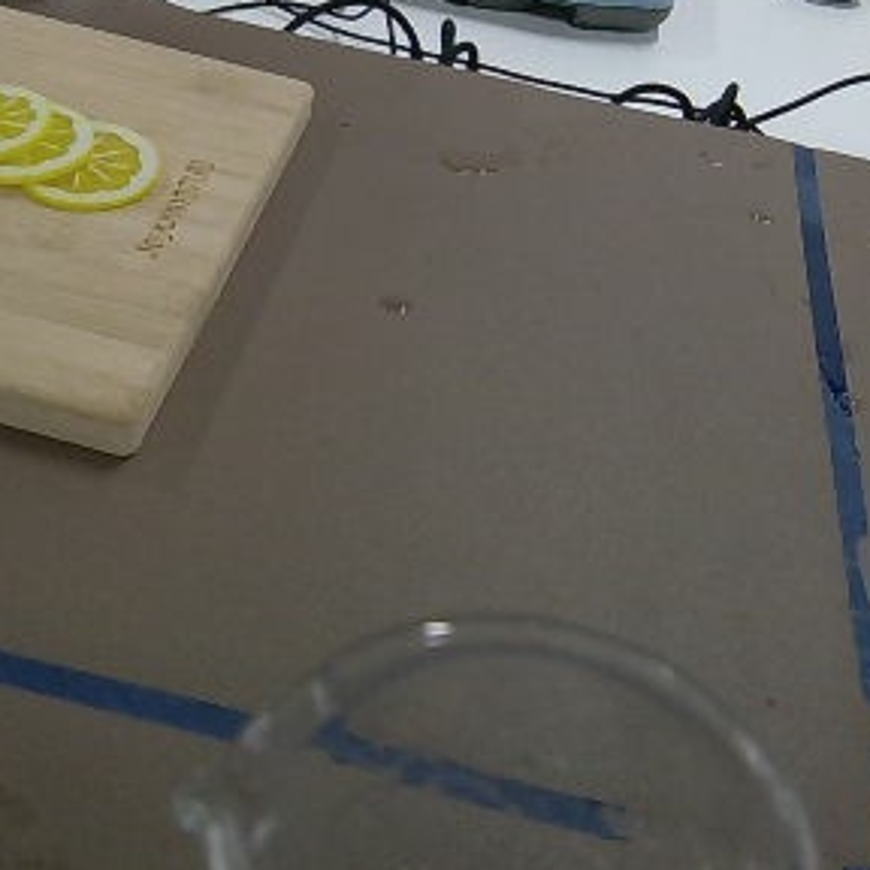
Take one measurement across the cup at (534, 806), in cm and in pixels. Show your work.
Physical size ≈ 16.6 cm
Endpoints: (179, 806), (799, 806)
Apparent size = 799 - 179 = 620 px
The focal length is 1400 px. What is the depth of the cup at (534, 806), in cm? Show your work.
Distance = focal length * physical size / apparent size = 1400 * 16.6 / 620 = 37.5 cm
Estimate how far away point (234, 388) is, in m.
0.483
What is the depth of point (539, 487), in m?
0.466
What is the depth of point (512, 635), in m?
0.409
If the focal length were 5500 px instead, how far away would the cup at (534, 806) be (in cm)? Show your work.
Distance = focal length * physical size / apparent size = 5500 * 16.6 / 620 = 147.3 cm
